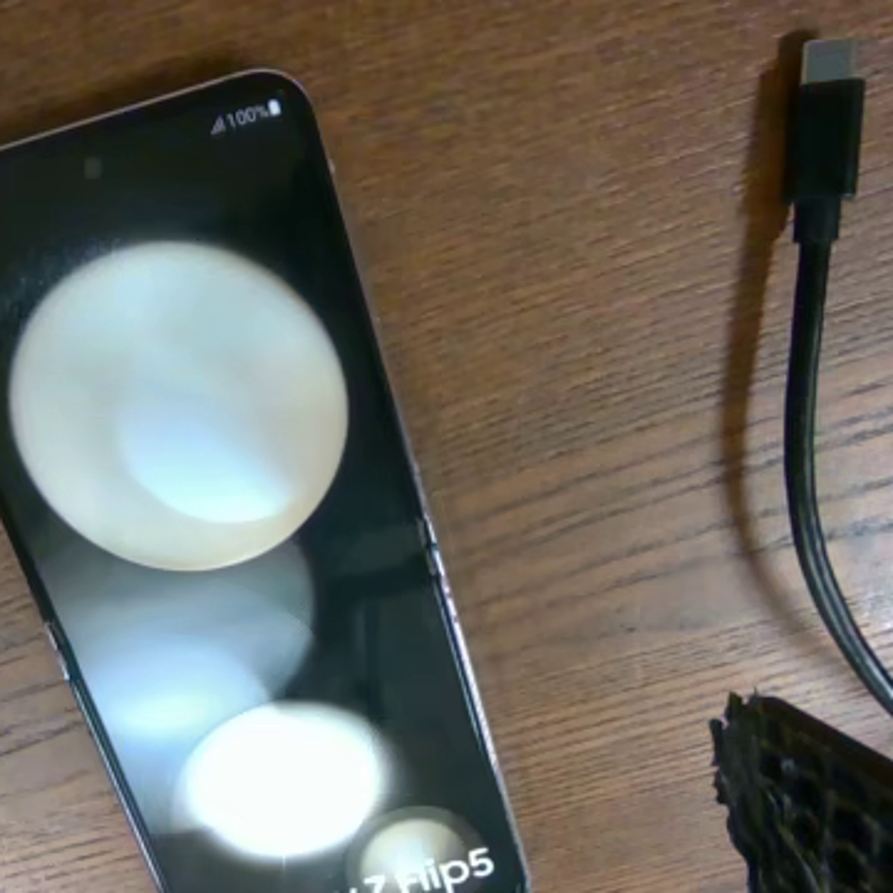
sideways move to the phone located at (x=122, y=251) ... left 37 millimeters
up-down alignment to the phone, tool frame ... up 44 millimeters
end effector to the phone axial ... 58 millimeters
